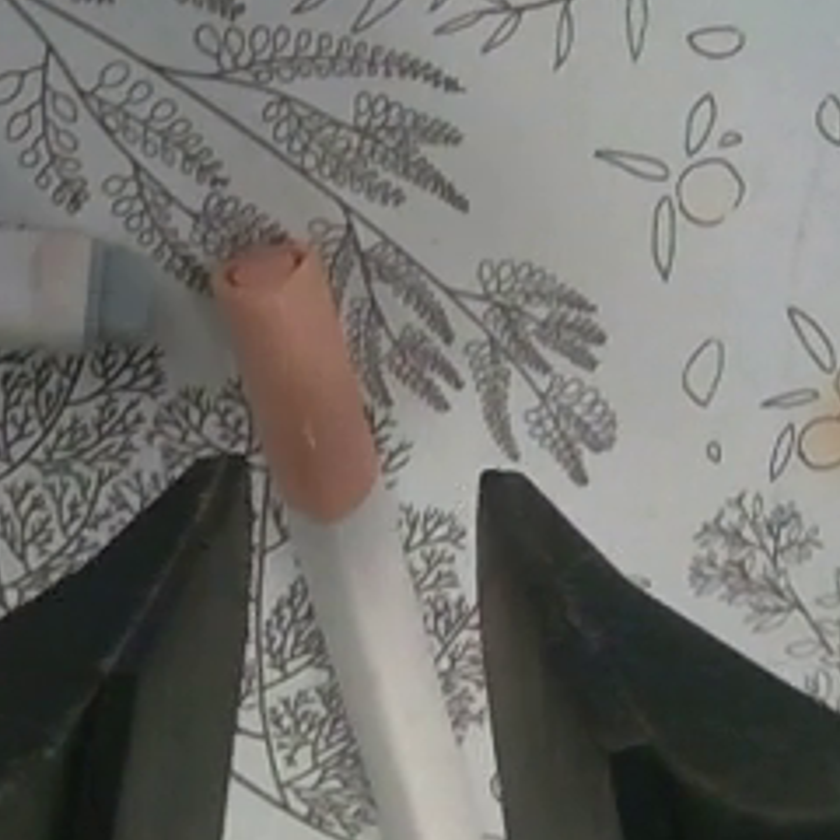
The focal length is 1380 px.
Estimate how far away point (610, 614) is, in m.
0.100
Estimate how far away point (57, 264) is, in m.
0.143
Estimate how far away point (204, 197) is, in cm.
15.0
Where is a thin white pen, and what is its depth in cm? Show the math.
Pixel: (302, 383)
Edges: (323, 636), (417, 608)
Size in the image = sqrt((417 - 323)^2 + (636 - 608)^2) = 98 px
Physical size ≈ 1.2 cm
Depth = focal length * physical size / size in the image = 1380 * 1.2 / 98 = 16.9 cm
